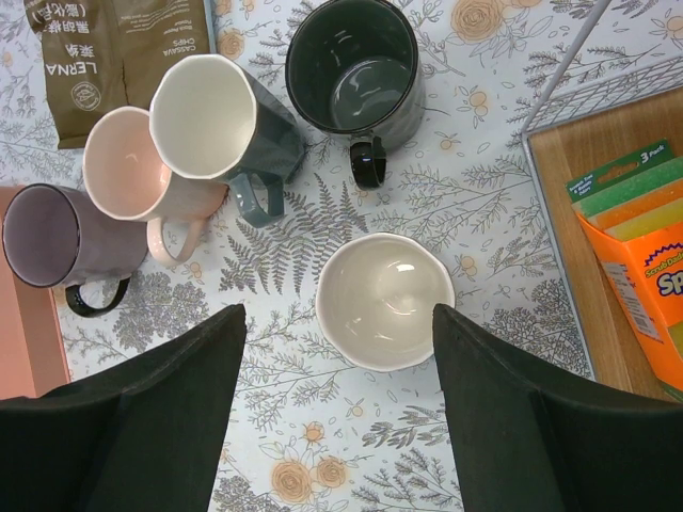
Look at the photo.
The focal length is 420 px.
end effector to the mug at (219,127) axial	0.181 m
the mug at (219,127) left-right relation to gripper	left
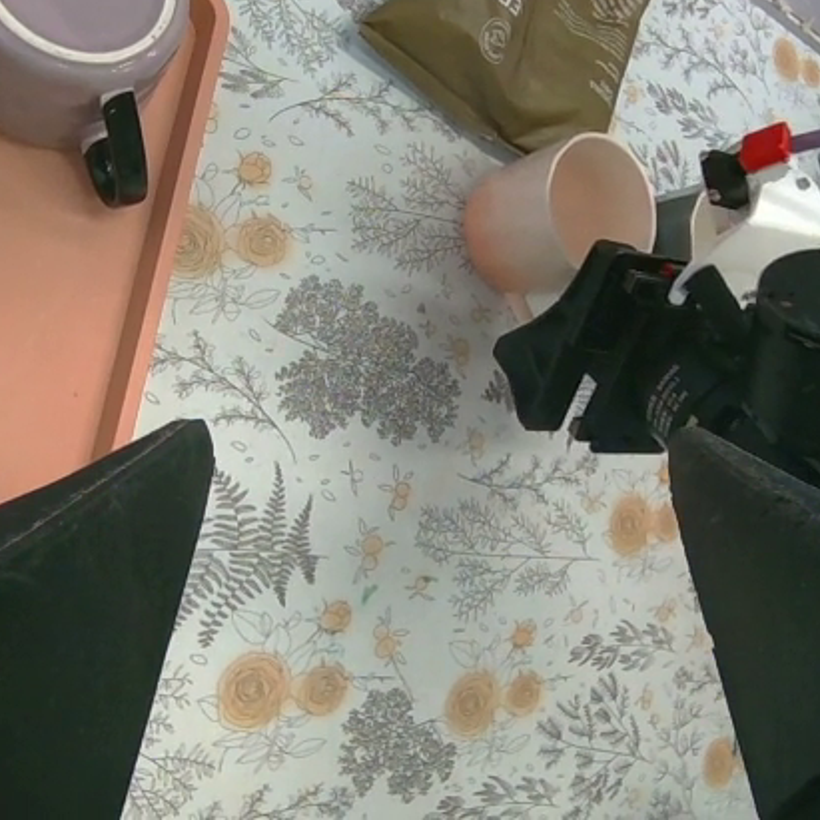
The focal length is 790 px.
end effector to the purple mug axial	0.193 m
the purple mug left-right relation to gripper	left
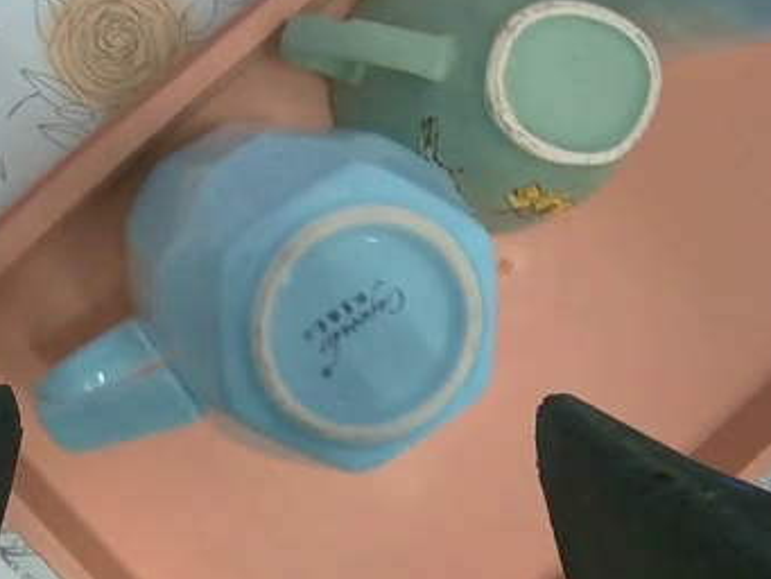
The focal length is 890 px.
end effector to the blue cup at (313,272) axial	0.032 m
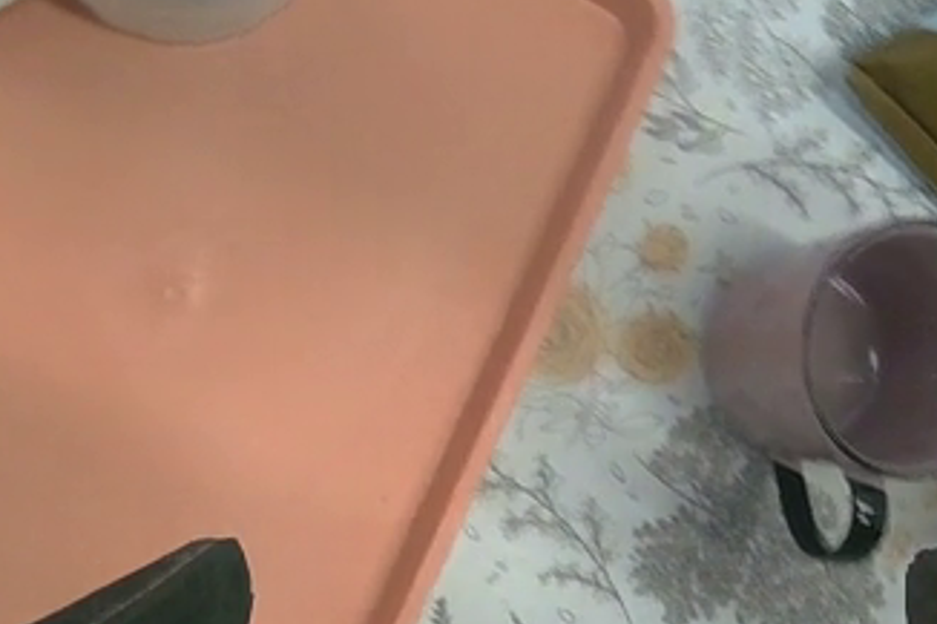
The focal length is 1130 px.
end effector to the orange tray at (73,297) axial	0.183 m
